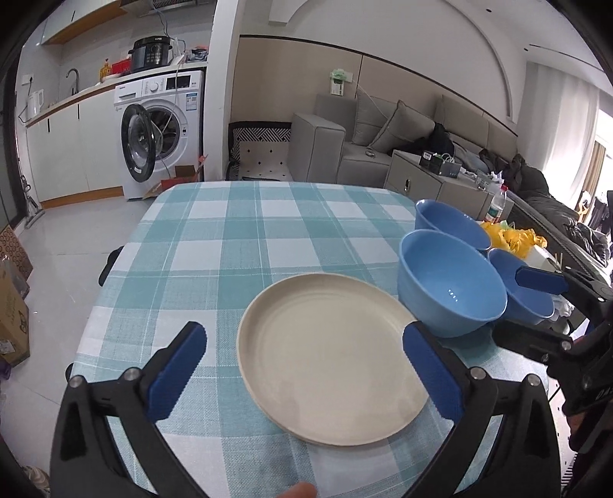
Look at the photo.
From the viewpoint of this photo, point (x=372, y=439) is 14.4 centimeters away.
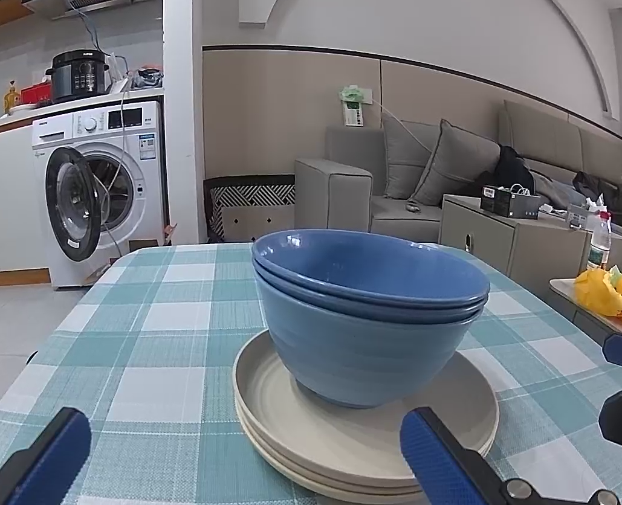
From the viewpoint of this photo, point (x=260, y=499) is 18.6 centimeters away.
